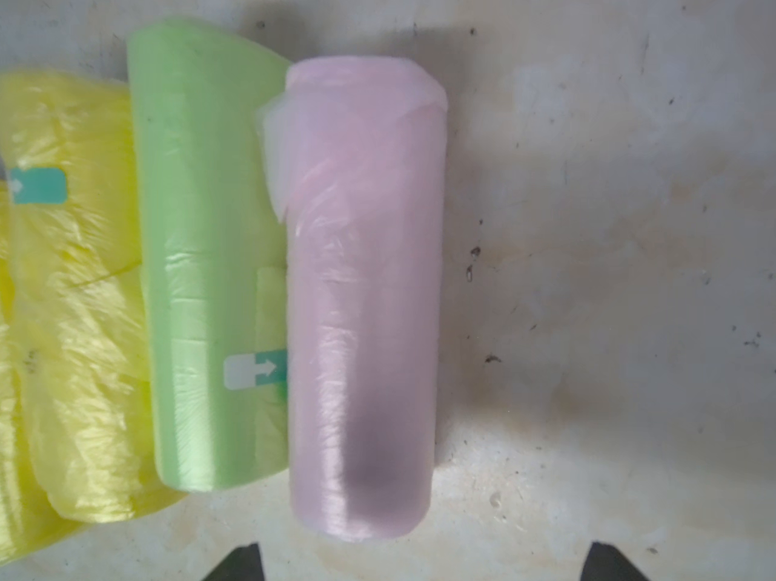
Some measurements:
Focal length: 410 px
Operator: L/R offset to the green roll at <206, 77> from the tips? Round it.
Robot: Left: 6 centimetres
Operator: how much further forward from fingertips to the green roll at <206, 77>
Round it.
Robot: 6 centimetres
Operator: How much approach distance remains between the fingertips and the separate pink roll at <355, 125>? Round it.
Robot: 6 centimetres
Operator: What is the two-direction offset between the gripper axis and the separate pink roll at <355, 125>? Round it.
Robot: Left: 2 centimetres; up: 8 centimetres
